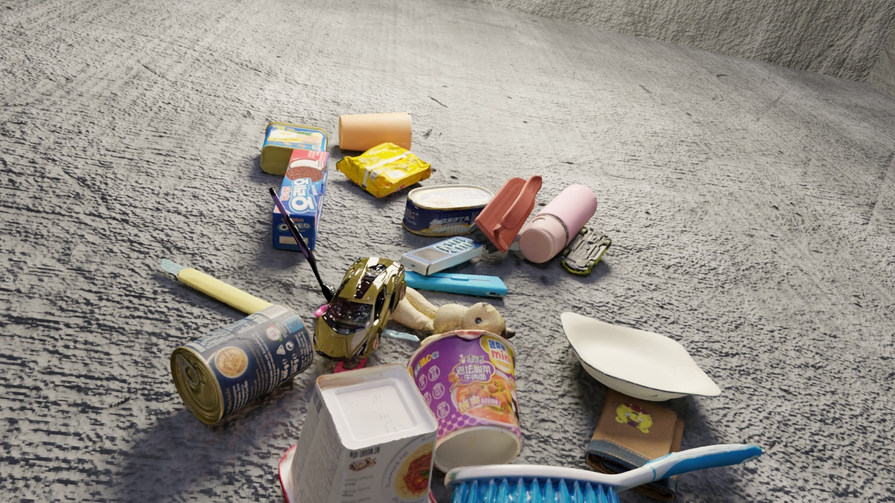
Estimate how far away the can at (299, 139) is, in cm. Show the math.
Edges: (261, 150), (327, 149)
True size ≈ 10.5 cm
Size in the image = √((327 − 261)² + (150 − 149)²) = 66 px
Focal length ≈ 640 px
Distance = focal length × true size ÷ size in the image = 640 × 10.5 ÷ 66 = 101.8 cm
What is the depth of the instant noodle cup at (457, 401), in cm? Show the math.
Edges: (465, 330), (465, 466)
True size ≈ 12.6 cm
Size in the image = 466 − 330 = 136 px
Distance = focal length × true size ÷ size in the image = 640 × 12.6 ÷ 136 = 59.3 cm
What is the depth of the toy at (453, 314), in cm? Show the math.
Edges: (394, 310), (515, 334)
True size ≈ 14.0 cm
Size in the image = √((515 − 394)² + (334 − 310)²) = 123 px
Distance = focal length × true size ÷ size in the image = 640 × 14.0 ÷ 123 = 72.8 cm
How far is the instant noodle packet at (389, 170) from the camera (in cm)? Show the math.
Edges: (336, 165), (430, 171)
True size ≈ 15.5 cm
Size in the image = √((430 − 336)² + (171 − 165)²) = 94 px
Distance = focal length × true size ÷ size in the image = 640 × 15.5 ÷ 94 = 105.5 cm
